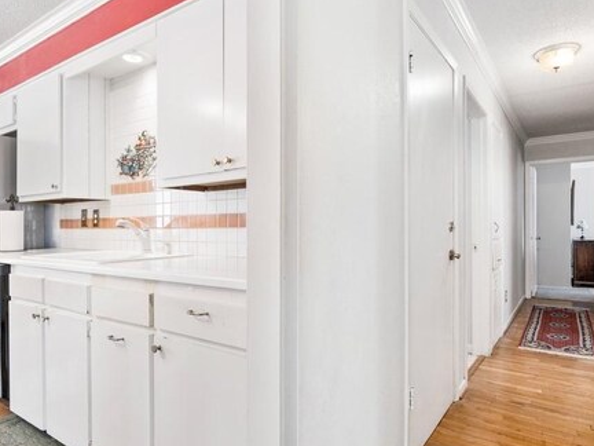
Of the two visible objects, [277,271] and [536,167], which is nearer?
[277,271]

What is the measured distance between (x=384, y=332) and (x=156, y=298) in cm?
87

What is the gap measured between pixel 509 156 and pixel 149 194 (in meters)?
3.95

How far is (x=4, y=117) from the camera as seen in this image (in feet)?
11.0

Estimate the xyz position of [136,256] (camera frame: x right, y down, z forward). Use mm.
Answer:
(-878, 185, 2253)

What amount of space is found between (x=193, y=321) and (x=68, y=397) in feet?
3.31

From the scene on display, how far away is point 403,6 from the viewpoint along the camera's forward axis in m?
1.73

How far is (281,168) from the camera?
1.06 metres

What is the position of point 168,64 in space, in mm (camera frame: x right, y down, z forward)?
(-657, -812, 2102)

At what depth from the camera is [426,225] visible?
200cm

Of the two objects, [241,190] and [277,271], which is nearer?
[277,271]

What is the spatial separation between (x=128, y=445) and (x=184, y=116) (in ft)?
4.80

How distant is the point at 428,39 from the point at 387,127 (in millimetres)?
759

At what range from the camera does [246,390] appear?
1202 millimetres

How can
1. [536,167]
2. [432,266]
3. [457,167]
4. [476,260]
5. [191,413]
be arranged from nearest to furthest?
[191,413]
[432,266]
[457,167]
[476,260]
[536,167]

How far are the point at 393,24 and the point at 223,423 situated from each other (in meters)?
1.60

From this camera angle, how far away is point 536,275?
7442 mm

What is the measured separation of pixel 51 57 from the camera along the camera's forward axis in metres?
2.98

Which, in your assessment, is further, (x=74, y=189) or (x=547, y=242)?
(x=547, y=242)

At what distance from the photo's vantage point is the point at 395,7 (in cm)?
166

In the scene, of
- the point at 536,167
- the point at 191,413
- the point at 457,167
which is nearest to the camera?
the point at 191,413

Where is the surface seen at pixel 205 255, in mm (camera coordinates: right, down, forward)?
(-518, 183, 2326)

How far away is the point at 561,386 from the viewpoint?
2808 mm
